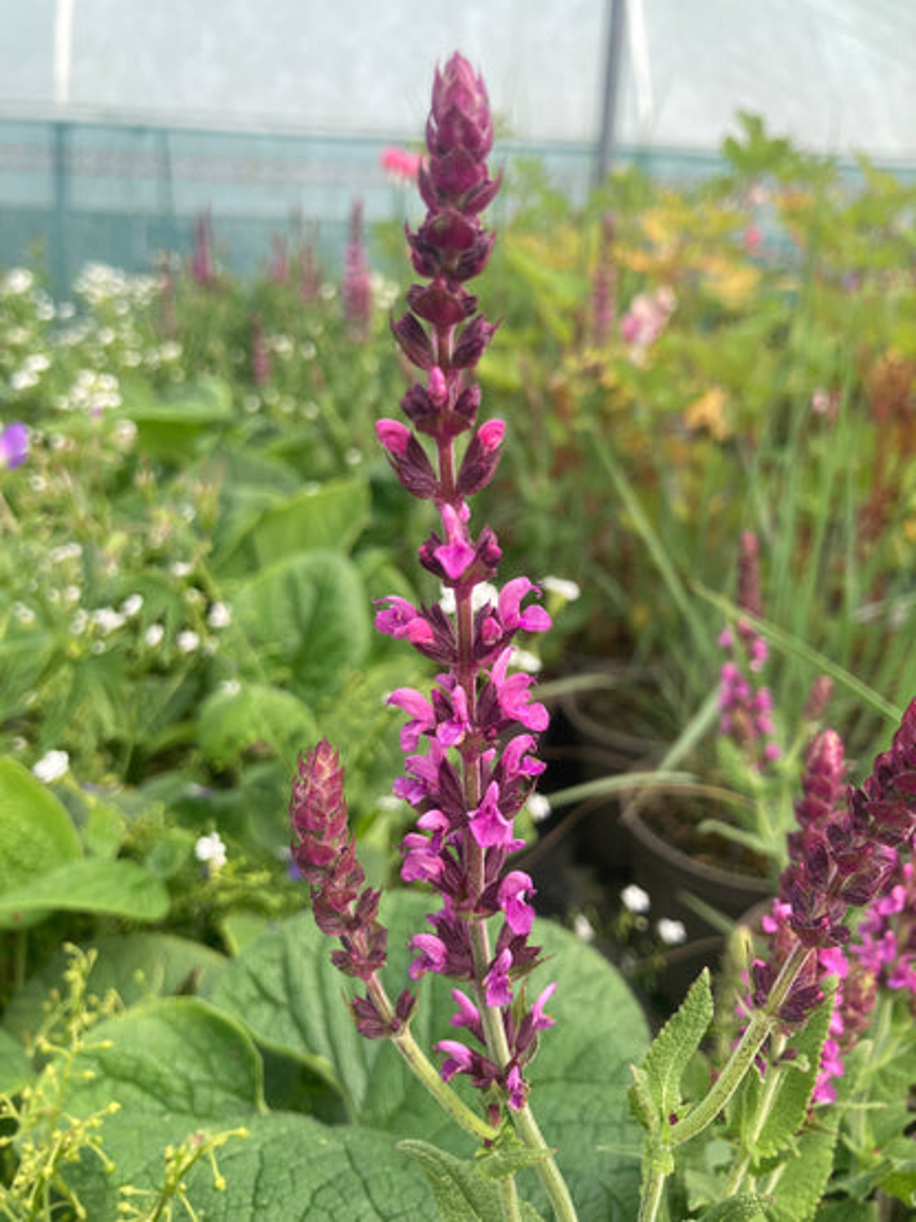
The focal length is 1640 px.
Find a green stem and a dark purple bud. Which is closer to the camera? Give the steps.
Green stem: pixel (743, 1053), depth ≈ 23.0 cm
Dark purple bud: pixel (481, 459), depth ≈ 20.8 cm
Comparison: 20.8 < 23.0
Answer: dark purple bud
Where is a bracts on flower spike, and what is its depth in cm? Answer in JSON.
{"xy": [470, 681], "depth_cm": 21.8}
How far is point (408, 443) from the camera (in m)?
0.209
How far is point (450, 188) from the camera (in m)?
0.198
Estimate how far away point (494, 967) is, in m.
0.231
